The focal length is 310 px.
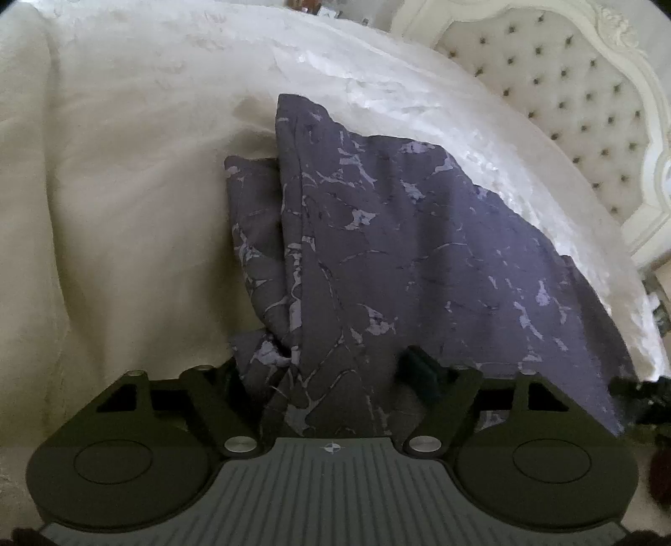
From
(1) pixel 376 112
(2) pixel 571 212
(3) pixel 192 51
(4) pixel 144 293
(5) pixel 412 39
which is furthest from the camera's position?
(5) pixel 412 39

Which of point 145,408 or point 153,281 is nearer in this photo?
point 145,408

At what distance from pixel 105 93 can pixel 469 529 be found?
0.34 m

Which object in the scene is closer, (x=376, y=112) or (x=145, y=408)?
(x=145, y=408)

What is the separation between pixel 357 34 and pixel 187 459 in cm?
108.9

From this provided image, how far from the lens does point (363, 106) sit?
0.41m

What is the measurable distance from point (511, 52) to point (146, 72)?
4.786 feet

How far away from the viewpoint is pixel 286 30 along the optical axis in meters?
0.50

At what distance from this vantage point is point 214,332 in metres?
0.16

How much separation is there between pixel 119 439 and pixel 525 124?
4.639 ft

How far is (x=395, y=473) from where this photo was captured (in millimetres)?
53

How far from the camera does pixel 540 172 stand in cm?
76.0

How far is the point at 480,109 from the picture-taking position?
80.8cm

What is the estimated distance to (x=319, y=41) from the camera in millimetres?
530

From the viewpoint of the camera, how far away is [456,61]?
108.0 centimetres

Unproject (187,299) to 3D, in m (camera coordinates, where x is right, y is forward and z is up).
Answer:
(-0.079, 0.157, -0.006)

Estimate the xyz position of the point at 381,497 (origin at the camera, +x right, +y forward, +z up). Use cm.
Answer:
(0.9, 4.7, -3.9)
